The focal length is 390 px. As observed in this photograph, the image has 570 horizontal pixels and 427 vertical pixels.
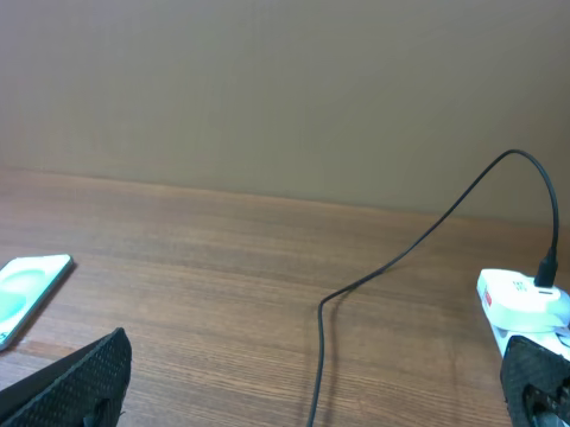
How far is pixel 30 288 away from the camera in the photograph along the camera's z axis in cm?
41.9

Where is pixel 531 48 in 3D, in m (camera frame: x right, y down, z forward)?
(0.321, -0.216, 0.472)

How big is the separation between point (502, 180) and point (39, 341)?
603mm

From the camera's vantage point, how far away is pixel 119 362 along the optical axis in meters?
0.09

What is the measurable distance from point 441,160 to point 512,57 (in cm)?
16.5

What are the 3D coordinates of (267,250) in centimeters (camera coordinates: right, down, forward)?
(-2.0, 4.8, 49.8)

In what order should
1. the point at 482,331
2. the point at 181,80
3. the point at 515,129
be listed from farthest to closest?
1. the point at 181,80
2. the point at 515,129
3. the point at 482,331

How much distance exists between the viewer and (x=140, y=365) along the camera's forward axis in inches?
12.97

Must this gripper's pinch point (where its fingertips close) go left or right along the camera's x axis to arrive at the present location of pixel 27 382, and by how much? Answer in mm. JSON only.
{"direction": "left", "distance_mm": 53}

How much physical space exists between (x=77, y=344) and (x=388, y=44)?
503 millimetres

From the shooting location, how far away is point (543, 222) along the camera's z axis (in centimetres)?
56.6

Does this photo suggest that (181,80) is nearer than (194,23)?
No

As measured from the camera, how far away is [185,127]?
650mm

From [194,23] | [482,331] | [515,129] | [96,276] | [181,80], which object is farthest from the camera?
[181,80]

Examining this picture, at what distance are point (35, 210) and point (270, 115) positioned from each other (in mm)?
382

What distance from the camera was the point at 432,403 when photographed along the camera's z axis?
0.949 ft

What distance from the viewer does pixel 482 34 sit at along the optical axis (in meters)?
0.48

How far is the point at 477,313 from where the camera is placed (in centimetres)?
38.3

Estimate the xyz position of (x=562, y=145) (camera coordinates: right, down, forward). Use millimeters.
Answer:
(394, -97, 512)

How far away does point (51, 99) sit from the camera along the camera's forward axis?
0.69 meters

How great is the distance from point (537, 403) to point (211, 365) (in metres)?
0.29

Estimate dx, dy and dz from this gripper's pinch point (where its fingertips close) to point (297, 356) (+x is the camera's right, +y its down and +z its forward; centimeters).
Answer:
(0.4, 9.0, 24.2)

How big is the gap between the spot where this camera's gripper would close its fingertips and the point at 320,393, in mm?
234

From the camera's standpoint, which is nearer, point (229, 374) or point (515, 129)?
point (229, 374)

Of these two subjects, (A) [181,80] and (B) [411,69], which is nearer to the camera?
(B) [411,69]

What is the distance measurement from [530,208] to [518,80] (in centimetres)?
19.7

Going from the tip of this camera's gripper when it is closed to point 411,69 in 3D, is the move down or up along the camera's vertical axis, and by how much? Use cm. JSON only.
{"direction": "up", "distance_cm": 23.6}
